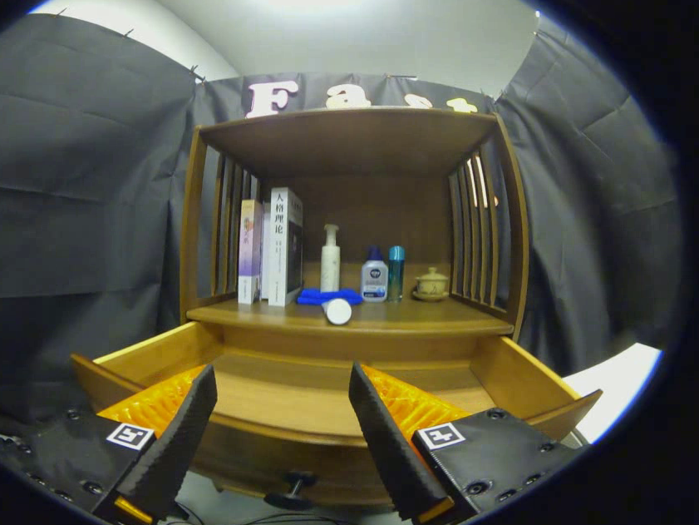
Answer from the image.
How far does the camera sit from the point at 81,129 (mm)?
Roughly 477 millimetres.
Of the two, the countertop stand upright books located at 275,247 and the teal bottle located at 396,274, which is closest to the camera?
The countertop stand upright books is closer.
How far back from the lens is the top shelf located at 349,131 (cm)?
The top shelf located at 349,131 sits about 46.6 centimetres away.
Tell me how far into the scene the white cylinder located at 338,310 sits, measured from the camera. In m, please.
Approximately 0.387 metres.
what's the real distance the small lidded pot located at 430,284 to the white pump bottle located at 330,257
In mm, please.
It comes to 248 millimetres.
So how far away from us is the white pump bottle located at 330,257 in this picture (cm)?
Close to 62.4 centimetres.
